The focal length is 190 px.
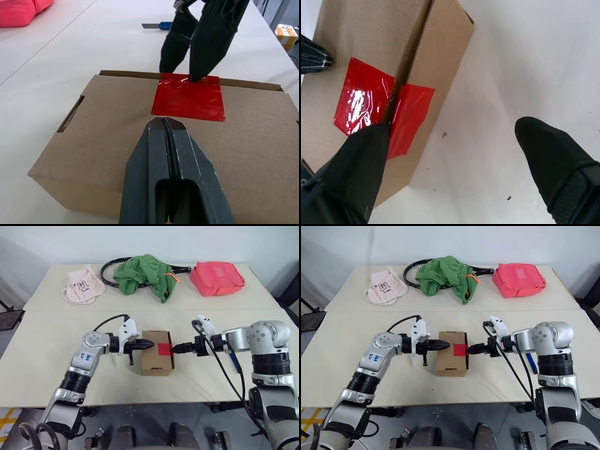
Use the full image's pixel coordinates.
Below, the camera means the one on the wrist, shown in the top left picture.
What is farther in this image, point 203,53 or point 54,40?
point 54,40

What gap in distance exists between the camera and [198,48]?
0.124 metres

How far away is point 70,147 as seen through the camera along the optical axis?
101 mm

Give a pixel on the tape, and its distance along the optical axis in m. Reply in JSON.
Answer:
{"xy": [189, 99], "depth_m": 0.127}

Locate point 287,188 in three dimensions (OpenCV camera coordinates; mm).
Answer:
(62, 34, 82)

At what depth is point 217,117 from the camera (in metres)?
0.114

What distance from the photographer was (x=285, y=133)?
0.341 ft

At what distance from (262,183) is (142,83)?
0.098m

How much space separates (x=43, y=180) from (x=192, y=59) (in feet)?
0.385

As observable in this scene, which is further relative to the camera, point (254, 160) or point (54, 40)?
point (54, 40)

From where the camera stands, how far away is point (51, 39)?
36.2 centimetres

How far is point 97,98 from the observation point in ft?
0.432

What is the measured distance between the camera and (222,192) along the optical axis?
57mm

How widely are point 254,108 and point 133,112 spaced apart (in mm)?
78

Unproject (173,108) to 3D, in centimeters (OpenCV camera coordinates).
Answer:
(1.6, -0.3, 12.1)

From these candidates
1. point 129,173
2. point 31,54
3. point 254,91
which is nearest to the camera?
point 129,173

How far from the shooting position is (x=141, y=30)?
35.6cm

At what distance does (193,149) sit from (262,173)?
0.149 ft
